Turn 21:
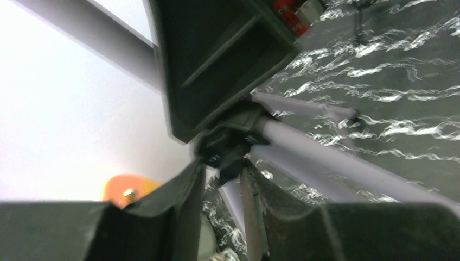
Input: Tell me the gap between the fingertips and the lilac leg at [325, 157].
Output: around 6 cm
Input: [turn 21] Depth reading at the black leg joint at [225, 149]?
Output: around 14 cm
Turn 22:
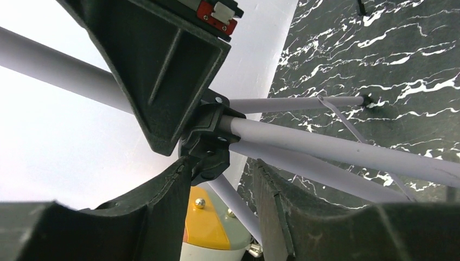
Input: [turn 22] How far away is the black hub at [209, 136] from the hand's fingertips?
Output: around 2 cm
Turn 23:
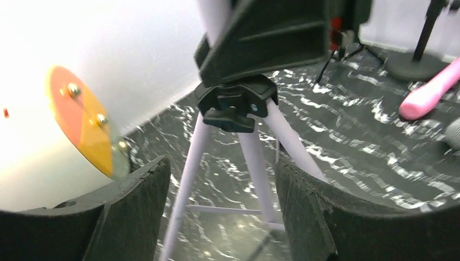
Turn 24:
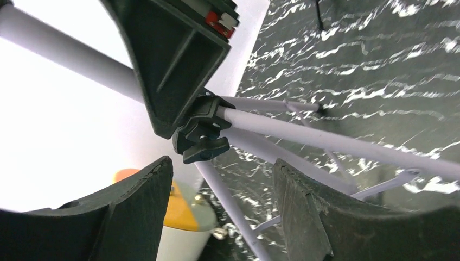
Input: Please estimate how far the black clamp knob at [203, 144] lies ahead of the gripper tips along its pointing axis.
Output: around 2 cm
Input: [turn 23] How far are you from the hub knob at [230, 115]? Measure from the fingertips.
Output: around 3 cm
